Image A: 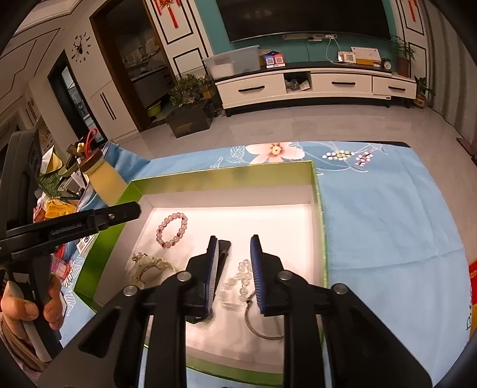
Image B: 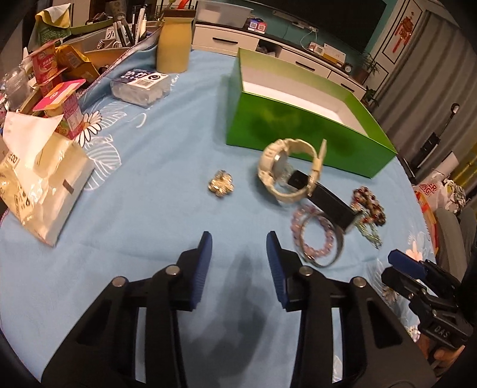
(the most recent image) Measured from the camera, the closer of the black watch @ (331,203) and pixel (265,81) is the black watch @ (331,203).
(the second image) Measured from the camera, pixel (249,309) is 0.122 meters away.
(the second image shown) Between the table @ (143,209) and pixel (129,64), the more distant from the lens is pixel (129,64).
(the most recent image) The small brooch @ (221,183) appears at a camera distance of 0.167 meters.
